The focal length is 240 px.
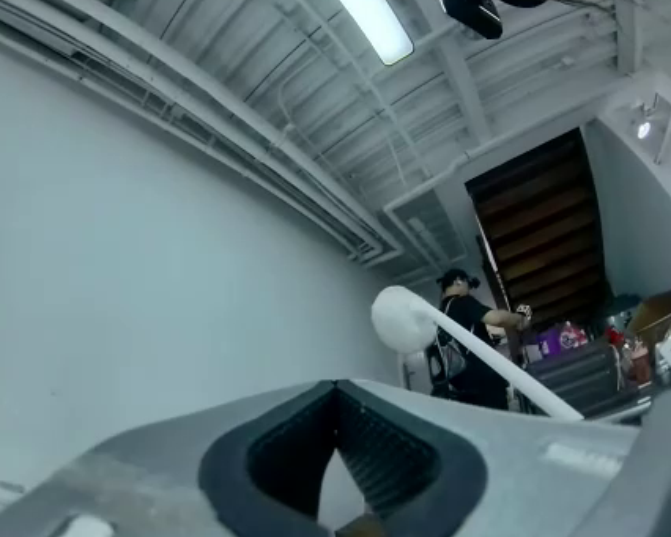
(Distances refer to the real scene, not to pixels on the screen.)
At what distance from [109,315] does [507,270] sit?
3266mm

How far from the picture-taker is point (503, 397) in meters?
1.292

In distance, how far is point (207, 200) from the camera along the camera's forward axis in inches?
52.35

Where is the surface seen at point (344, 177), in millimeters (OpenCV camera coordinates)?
(81, -811, 2019)

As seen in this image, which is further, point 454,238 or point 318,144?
point 454,238

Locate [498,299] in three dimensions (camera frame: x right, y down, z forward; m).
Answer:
(2.222, 0.442, 2.893)

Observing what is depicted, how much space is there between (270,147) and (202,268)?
0.882 metres

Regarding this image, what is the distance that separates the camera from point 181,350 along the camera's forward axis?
3.017ft

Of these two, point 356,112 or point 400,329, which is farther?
point 356,112

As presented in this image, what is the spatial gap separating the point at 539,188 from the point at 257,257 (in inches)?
100.07

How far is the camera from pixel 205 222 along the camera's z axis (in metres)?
1.273

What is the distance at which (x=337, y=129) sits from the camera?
5.334 feet

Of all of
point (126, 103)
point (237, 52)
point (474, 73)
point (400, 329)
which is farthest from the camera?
point (474, 73)

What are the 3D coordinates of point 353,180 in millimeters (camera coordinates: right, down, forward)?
(167, -796, 2055)

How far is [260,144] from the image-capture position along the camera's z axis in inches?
54.33

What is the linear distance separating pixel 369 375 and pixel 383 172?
181.6 centimetres

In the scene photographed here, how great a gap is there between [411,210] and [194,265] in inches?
79.24

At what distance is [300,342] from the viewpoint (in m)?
1.524

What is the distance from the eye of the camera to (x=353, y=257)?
250.9 cm

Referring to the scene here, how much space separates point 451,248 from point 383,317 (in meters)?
3.033

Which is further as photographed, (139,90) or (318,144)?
(318,144)

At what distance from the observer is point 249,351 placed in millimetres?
1200

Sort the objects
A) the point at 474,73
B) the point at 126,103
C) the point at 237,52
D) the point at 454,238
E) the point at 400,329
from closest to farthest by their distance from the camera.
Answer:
the point at 400,329 → the point at 126,103 → the point at 237,52 → the point at 474,73 → the point at 454,238
